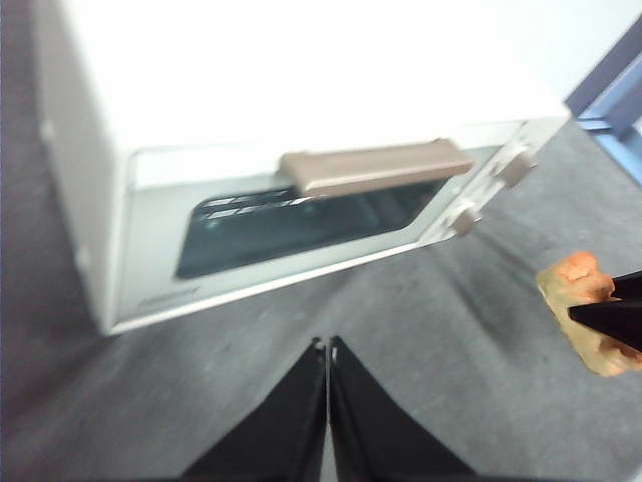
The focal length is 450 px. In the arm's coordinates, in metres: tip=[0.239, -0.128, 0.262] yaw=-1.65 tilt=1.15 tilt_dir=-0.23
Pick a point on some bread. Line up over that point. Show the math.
Bread: pixel (564, 294)
Spot straight below the gripper: below the image
Gap right in the image ≈ 0.244 m
Gap up in the image ≈ 0.165 m
Image right, in the arm's axes = (cos(yaw), sin(yaw)) = (cos(-1.65), sin(-1.65)) = (-0.079, -0.997)
Image up, in the arm's axes = (-sin(yaw), cos(yaw)) = (0.997, -0.079)
Move = gap right * image right + gap up * image up = 0.244 * (-0.079, -0.997) + 0.165 * (0.997, -0.079) = (0.145, -0.256) m
Goal = tip + move = (0.239, -0.128) + (0.145, -0.256) = (0.384, -0.384) m
Length of the move = sqrt(0.145^2 + (-0.256)^2) = 0.294 m
Lined up before the move (within 0.02 m)? 0.294 >= 0.02, so no
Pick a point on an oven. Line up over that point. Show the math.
Oven: pixel (302, 121)
Spot straight below the gripper: below the image
Gap right in the image ≈ -0.009 m
Gap up in the image ≈ 0.147 m
Image right, in the arm's axes = (cos(yaw), sin(yaw)) = (cos(-1.65), sin(-1.65)) = (-0.079, -0.997)
Image up, in the arm's axes = (-sin(yaw), cos(yaw)) = (0.997, -0.079)
Move = gap right * image right + gap up * image up = -0.009 * (-0.079, -0.997) + 0.147 * (0.997, -0.079) = (0.147, -0.003) m
Goal = tip + move = (0.239, -0.128) + (0.147, -0.003) = (0.386, -0.131) m
Length of the move = sqrt(0.147^2 + (-0.003)^2) = 0.147 m
Lined up before the move (within 0.02 m)? 0.147 >= 0.02, so no
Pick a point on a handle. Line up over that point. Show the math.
Handle: pixel (373, 166)
Spot straight below the gripper: below the image
Gap right in the image ≈ 0.039 m
Gap up in the image ≈ 0.147 m
Image right, in the arm's axes = (cos(yaw), sin(yaw)) = (cos(-1.65), sin(-1.65)) = (-0.079, -0.997)
Image up, in the arm's axes = (-sin(yaw), cos(yaw)) = (0.997, -0.079)
Move = gap right * image right + gap up * image up = 0.039 * (-0.079, -0.997) + 0.147 * (0.997, -0.079) = (0.143, -0.050) m
Goal = tip + move = (0.239, -0.128) + (0.143, -0.050) = (0.382, -0.178) m
Length of the move = sqrt(0.143^2 + (-0.050)^2) = 0.151 m
Lined up before the move (within 0.02 m)? 0.151 >= 0.02, so no
